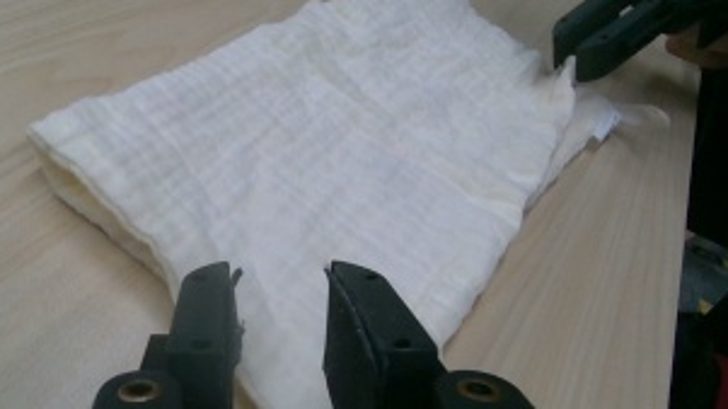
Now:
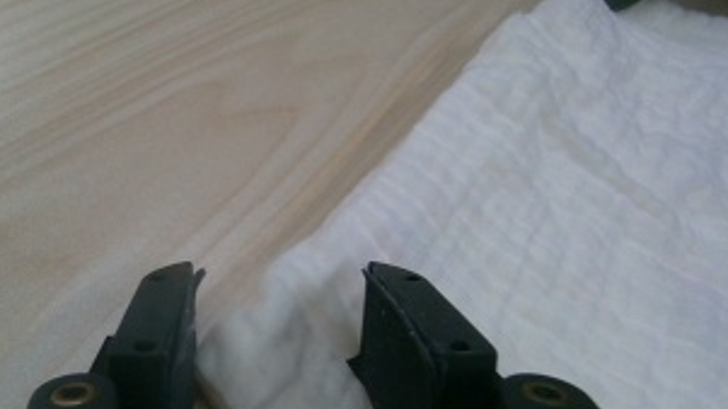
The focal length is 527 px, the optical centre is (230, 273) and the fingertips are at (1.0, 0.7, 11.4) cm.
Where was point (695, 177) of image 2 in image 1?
[417, 102]
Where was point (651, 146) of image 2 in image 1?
[391, 82]
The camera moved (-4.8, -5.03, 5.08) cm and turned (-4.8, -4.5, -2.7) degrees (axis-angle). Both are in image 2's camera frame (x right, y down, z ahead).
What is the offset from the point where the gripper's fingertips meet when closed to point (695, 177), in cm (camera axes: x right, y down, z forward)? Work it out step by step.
In image 1: (417, 102)
Lens distortion: small
With the camera's turn undone = (417, 102) rotated by (4.8, 4.5, 2.7) degrees = (481, 56)
Disparity in x = 481 - 695 = -214 px
Pixels from centre = 481 - 230 = 251 px
Depth = (focal length * move right - pixels from centre * move ahead) / disparity = (527 * (-4.8) - 251 * 5.08) / (-214) = (-2529.6 - 1275.08) / (-214) = -3804.68 / (-214) = 17.8 cm
Right of the camera ≈ 15.9 cm
Down from the camera ≈ -3.3 cm
Offset = (right, down, depth) - fingertips = (15.9, -3.3, 17.8) - (1.0, 0.7, 11.4) = (14.9, -4.0, 6.4) cm
If I closed now, would that point be between the fingertips? no
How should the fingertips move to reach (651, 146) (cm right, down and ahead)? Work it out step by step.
In image 1: (391, 82)
Lens distortion: small
With the camera's turn undone = (391, 82) rotated by (4.8, 4.5, 2.7) degrees = (455, 33)
Disparity in x = 455 - 651 = -196 px
Pixels from centre = 455 - 230 = 225 px
Depth = (focal length * move right - pixels from centre * move ahead) / disparity = (527 * (-4.8) - 225 * 5.08) / (-196) = (-2529.6 - 1143) / (-196) = -3672.6 / (-196) = 18.7 cm
Right of the camera ≈ 15.1 cm
Down from the camera ≈ -4.6 cm
Offset = (right, down, depth) - fingertips = (15.1, -4.6, 18.7) - (1.0, 0.7, 11.4) = (14.1, -5.3, 7.3) cm
If I closed now, would that point be between the fingertips? no
